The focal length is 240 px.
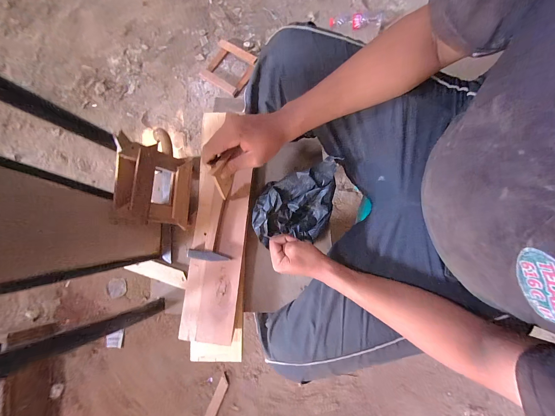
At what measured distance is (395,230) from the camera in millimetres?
419

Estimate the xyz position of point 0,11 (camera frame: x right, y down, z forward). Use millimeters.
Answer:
(-1520, -1078, 1300)

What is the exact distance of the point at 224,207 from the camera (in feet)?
1.70

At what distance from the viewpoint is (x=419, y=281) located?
0.40m

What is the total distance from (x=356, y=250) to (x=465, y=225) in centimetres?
18.8

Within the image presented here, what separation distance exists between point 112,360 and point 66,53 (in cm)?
148.5

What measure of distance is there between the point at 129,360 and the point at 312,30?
47.31 inches

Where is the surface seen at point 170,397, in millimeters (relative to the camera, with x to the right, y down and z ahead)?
(-393, 700, 874)

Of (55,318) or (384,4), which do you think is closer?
(55,318)

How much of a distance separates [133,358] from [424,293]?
1051 millimetres

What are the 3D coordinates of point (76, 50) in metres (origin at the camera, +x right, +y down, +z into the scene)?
(-1.045, -0.819, 1.236)

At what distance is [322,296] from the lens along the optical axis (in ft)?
1.49

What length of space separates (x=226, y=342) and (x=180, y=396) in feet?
2.08

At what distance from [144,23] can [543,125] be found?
1669mm

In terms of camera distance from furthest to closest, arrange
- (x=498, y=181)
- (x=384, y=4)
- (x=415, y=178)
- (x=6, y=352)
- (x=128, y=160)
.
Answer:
(x=384, y=4)
(x=6, y=352)
(x=128, y=160)
(x=415, y=178)
(x=498, y=181)

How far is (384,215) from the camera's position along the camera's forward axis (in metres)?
0.43

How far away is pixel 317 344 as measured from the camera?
0.42 m

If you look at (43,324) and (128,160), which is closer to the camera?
(128,160)

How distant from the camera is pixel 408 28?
0.32m

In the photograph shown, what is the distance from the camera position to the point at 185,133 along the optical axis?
3.614 ft

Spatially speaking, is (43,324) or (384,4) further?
(384,4)

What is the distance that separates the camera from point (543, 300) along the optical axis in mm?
213

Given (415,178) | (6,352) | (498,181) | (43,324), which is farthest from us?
(43,324)
